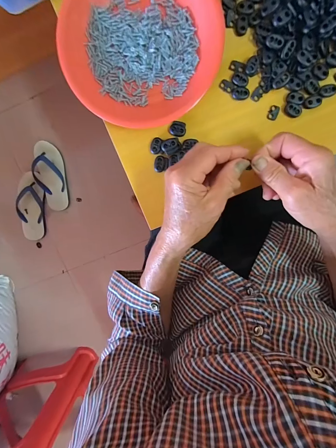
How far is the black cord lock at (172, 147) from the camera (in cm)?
31.3
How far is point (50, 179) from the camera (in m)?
0.81
